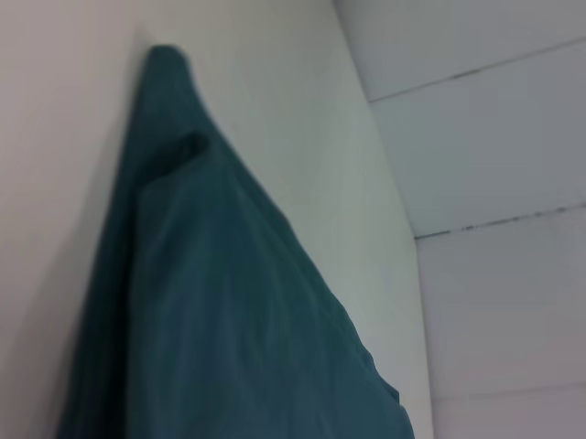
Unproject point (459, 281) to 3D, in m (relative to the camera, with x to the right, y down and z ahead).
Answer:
(0.346, 0.117, 1.125)

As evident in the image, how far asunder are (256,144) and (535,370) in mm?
764

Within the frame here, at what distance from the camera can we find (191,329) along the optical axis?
0.830 ft

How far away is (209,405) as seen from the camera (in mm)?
256

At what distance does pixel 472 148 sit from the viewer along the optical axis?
1.04 metres

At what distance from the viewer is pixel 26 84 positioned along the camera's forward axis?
0.20 m

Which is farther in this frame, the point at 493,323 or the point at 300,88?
the point at 493,323

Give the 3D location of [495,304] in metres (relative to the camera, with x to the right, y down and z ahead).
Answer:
(0.395, 0.154, 1.063)

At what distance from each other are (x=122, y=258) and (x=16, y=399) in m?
0.07

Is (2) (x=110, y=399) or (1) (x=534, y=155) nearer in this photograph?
(2) (x=110, y=399)

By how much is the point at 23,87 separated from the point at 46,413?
0.11 meters

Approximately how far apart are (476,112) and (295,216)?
635 mm

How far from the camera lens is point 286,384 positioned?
1.178 feet

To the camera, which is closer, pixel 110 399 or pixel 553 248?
pixel 110 399

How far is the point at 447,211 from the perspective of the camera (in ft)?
3.82

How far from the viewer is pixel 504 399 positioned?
0.95 meters

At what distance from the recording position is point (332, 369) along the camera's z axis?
463 mm
